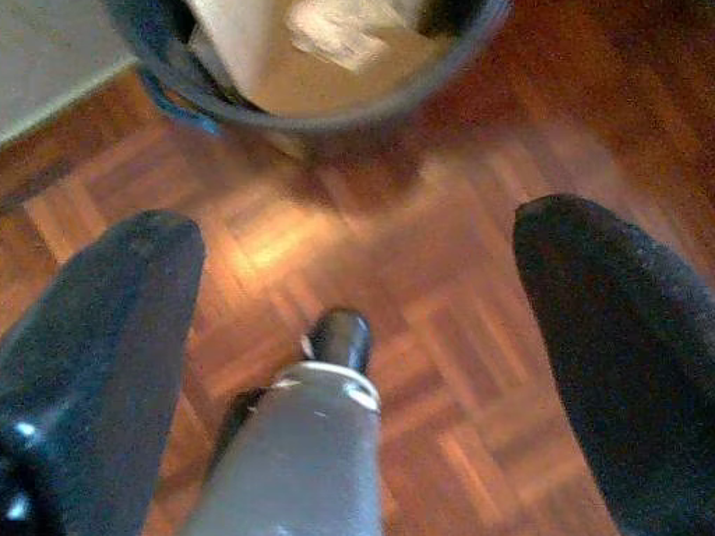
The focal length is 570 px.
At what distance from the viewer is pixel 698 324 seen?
0.062 m

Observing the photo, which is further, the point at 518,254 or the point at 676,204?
the point at 676,204

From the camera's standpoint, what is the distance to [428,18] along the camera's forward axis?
0.483 metres

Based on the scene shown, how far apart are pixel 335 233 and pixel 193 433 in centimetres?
28.7

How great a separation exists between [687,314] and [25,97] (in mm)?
677

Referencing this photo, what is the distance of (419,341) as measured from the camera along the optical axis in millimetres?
639

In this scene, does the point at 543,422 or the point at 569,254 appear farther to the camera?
the point at 543,422

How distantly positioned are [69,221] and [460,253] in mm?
452

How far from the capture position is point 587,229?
0.079m

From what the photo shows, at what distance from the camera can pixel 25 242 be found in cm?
65.7

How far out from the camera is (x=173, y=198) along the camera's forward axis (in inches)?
25.46

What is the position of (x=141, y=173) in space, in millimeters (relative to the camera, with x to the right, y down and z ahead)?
(-247, -108, 647)

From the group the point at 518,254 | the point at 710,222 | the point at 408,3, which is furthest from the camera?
the point at 710,222

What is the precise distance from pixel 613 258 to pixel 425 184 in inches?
22.54

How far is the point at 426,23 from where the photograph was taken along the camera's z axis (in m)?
0.487

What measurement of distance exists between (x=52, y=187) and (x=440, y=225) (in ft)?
1.471

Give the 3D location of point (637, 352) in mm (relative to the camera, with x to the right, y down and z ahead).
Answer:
(33, 10, 66)

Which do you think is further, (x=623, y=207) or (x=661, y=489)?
(x=623, y=207)

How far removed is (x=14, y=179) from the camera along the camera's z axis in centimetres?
65.2

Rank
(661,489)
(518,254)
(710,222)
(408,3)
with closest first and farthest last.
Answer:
(661,489) < (518,254) < (408,3) < (710,222)

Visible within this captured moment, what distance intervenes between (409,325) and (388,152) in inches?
7.74

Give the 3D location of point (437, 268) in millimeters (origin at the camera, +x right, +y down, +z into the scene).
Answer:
(91, 1, 638)

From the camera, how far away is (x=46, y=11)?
498 millimetres
